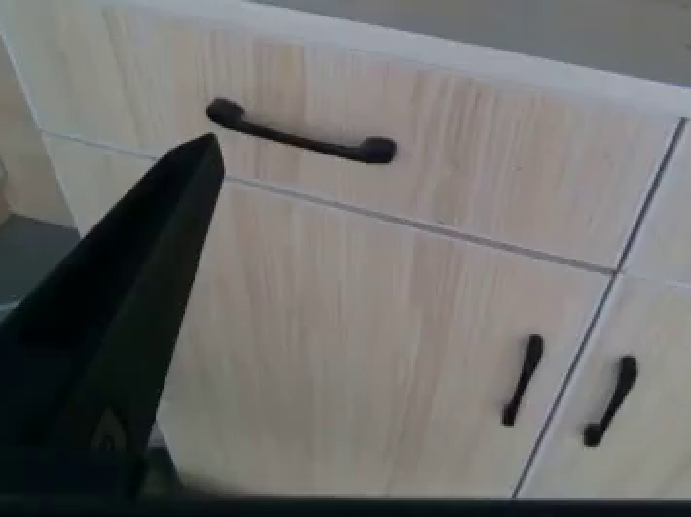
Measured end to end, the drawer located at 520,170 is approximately 446 millimetres.
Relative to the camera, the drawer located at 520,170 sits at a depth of 411 millimetres.
